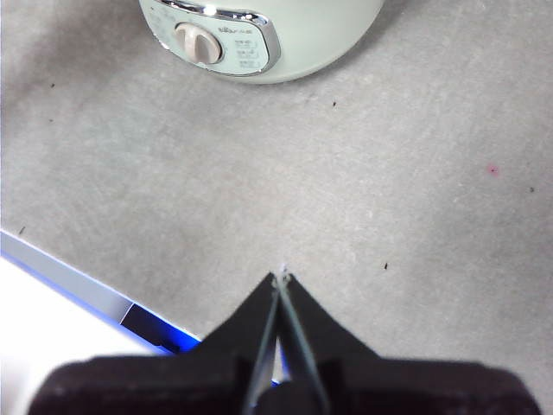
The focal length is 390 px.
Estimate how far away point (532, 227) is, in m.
0.341
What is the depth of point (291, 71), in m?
0.354
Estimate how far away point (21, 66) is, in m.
0.427
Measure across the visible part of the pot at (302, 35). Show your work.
True size ~ 18.3 cm
Opposite edges: (159, 42), (358, 42)
Size in pixels = 358 - 159 = 199 px
